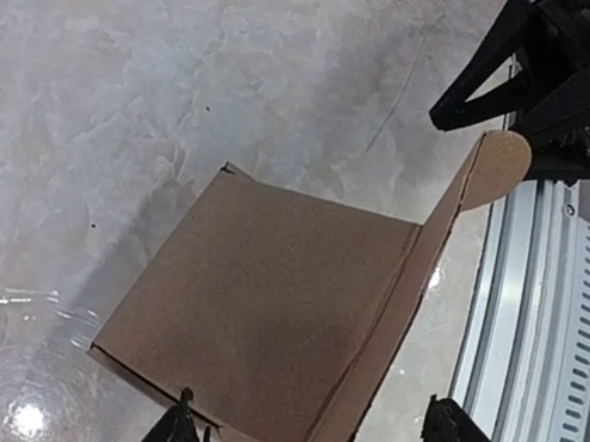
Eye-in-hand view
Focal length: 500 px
Give me the depth of the surface at (49, 96).
About 28.9 cm
Quick one: the surface at (297, 307) or the surface at (117, 38), which is farther out from the camera?
The surface at (117, 38)
Not the pixel distance, the real one: how far is the surface at (120, 438) from the surface at (38, 190)?
About 14.8 cm
What's the camera's distance to the surface at (120, 438)?
About 23.3 cm
Say which is more distant from the camera: the surface at (467, 34) or the surface at (38, 190).
The surface at (467, 34)
If I drew a straight line from the surface at (25, 138) to the surface at (467, 34), how long would it be?
About 39.0 cm
How far is the surface at (25, 138) from where the picture was taken?
About 27.4 cm
